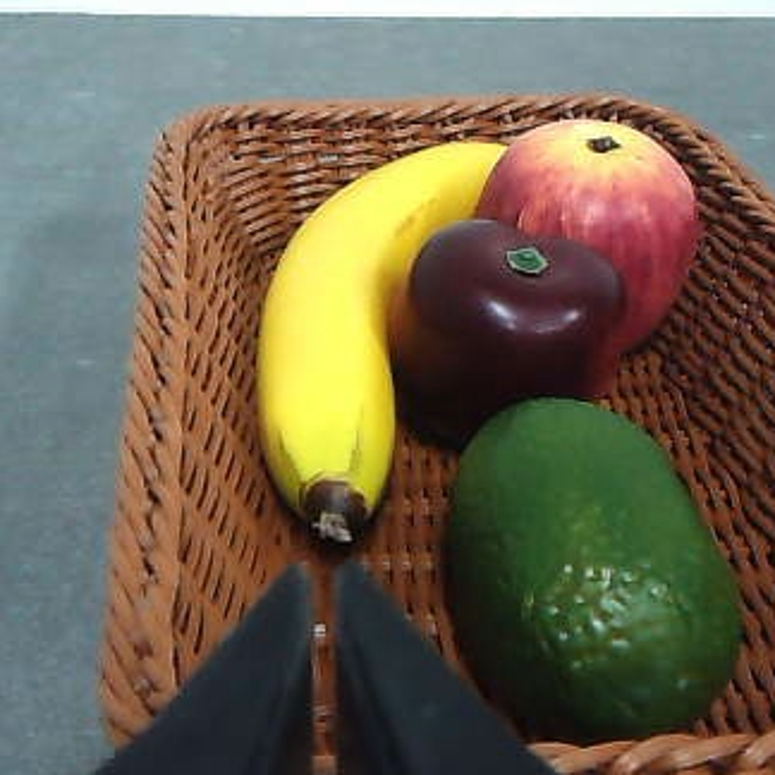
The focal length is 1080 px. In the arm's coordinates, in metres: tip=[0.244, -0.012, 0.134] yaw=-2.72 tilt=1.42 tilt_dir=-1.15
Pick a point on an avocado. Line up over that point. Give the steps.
Avocado: at (589, 568)
Spot straight below the gripper: below the image
Error right in the image ~ 0.051 m
Error up in the image ~ 0.072 m
Image right, in the arm's axes = (cos(yaw), sin(yaw)) = (cos(-2.72), sin(-2.72)) = (-0.912, -0.409)
Image up, in the arm's axes = (-sin(yaw), cos(yaw)) = (0.409, -0.912)
Move = error right * image right + error up * image up = 0.051 * (-0.912, -0.409) + 0.072 * (0.409, -0.912) = (-0.017, -0.087) m
Goal = tip + move = (0.244, -0.012) + (-0.017, -0.087) = (0.227, -0.099) m
Distance to move = sqrt((-0.017)**2 + (-0.087)**2) = 0.089 m
Lined up before moving (within 0.02 m)? 0.089 >= 0.02, so no
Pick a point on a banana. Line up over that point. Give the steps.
Banana: at (343, 338)
Spot straight below the gripper: below the image
Error right in the image ~ 0.004 m
Error up in the image ~ 0.158 m
Image right, in the arm's axes = (cos(yaw), sin(yaw)) = (cos(-2.72), sin(-2.72)) = (-0.912, -0.409)
Image up, in the arm's axes = (-sin(yaw), cos(yaw)) = (0.409, -0.912)
Move = error right * image right + error up * image up = 0.004 * (-0.912, -0.409) + 0.158 * (0.409, -0.912) = (0.061, -0.146) m
Goal = tip + move = (0.244, -0.012) + (0.061, -0.146) = (0.305, -0.158) m
Distance to move = sqrt(0.061**2 + (-0.146)**2) = 0.158 m
Lined up before moving (within 0.02 m)? 0.158 >= 0.02, so no
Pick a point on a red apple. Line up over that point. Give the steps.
Red apple: at (603, 202)
Spot straight below the gripper: below the image
Error right in the image ~ 0.081 m
Error up in the image ~ 0.202 m
Image right, in the arm's axes = (cos(yaw), sin(yaw)) = (cos(-2.72), sin(-2.72)) = (-0.912, -0.409)
Image up, in the arm's axes = (-sin(yaw), cos(yaw)) = (0.409, -0.912)
Move = error right * image right + error up * image up = 0.081 * (-0.912, -0.409) + 0.202 * (0.409, -0.912) = (0.009, -0.217) m
Goal = tip + move = (0.244, -0.012) + (0.009, -0.217) = (0.253, -0.229) m
Distance to move = sqrt(0.009**2 + (-0.217)**2) = 0.217 m
Lined up before moving (within 0.02 m)? 0.217 >= 0.02, so no
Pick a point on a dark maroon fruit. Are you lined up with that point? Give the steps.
Dark maroon fruit: at (513, 312)
Spot straight below the gripper: below the image
Error right in the image ~ 0.047 m
Error up in the image ~ 0.151 m
Image right, in the arm's axes = (cos(yaw), sin(yaw)) = (cos(-2.72), sin(-2.72)) = (-0.912, -0.409)
Image up, in the arm's axes = (-sin(yaw), cos(yaw)) = (0.409, -0.912)
Move = error right * image right + error up * image up = 0.047 * (-0.912, -0.409) + 0.151 * (0.409, -0.912) = (0.019, -0.157) m
Goal = tip + move = (0.244, -0.012) + (0.019, -0.157) = (0.263, -0.169) m
Distance to move = sqrt(0.019**2 + (-0.157)**2) = 0.158 m
Lined up (within 0.02 m)? 0.158 >= 0.02, so no
